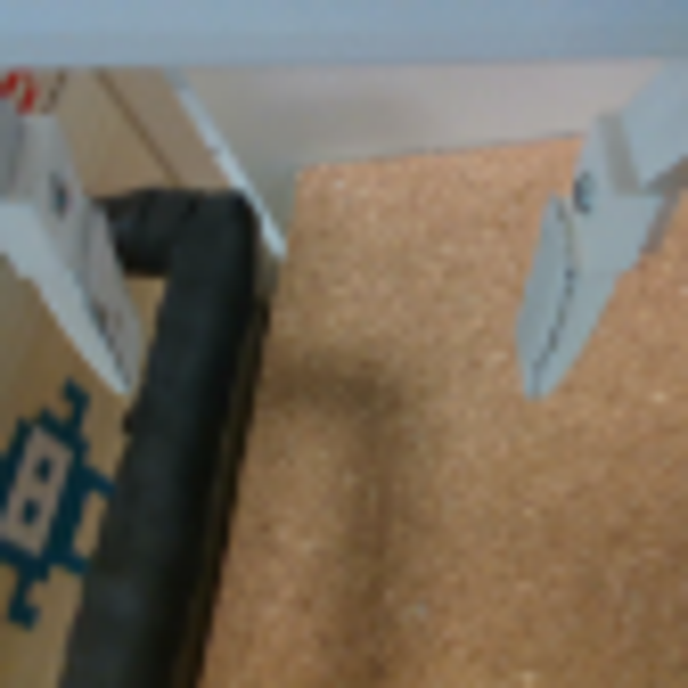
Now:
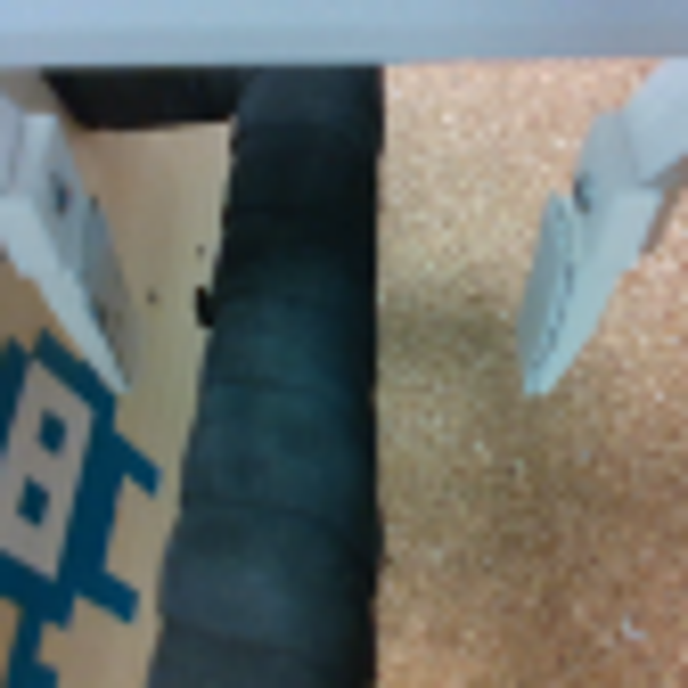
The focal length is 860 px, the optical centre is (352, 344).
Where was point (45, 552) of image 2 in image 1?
[34, 541]
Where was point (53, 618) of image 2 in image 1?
[38, 577]
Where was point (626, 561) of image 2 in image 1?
[423, 568]
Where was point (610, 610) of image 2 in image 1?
[405, 599]
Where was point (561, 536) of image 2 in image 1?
[386, 546]
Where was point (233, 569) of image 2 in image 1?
[109, 584]
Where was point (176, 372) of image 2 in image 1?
hidden
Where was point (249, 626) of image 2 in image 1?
[113, 612]
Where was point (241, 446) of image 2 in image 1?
[124, 521]
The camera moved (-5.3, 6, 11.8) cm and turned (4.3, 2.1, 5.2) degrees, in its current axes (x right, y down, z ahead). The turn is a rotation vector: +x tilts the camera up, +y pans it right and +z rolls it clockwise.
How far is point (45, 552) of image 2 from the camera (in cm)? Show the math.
In image 1: (34, 541)
Lens distortion: small
With the camera's turn undone = (34, 541) rotated by (-4.3, -2.1, -5.2) degrees = (13, 644)
Parallax in y = 644 - 552 = 92 px
Pixels from centre = 644 - 344 = 300 px
Depth = (focal length × move down - pixels from centre × move ahead) / parallax = (860 × 6 - 300 × 11.8) / 92 = (5160 - 3540) / 92 = 1620 / 92 = 17.6 cm
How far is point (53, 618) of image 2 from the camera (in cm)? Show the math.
In image 1: (38, 577)
Lens distortion: small
With the camera's turn undone = (38, 577) rotated by (-4.3, -2.1, -5.2) degrees = (20, 682)
Parallax in y = 682 - 618 = 64 px
Pixels from centre = 682 - 344 = 338 px
Depth = (focal length × move down - pixels from centre × move ahead) / parallax = (860 × 6 - 338 × 11.8) / 64 = (5160 - 3988.4) / 64 = 1171.6 / 64 = 18.3 cm
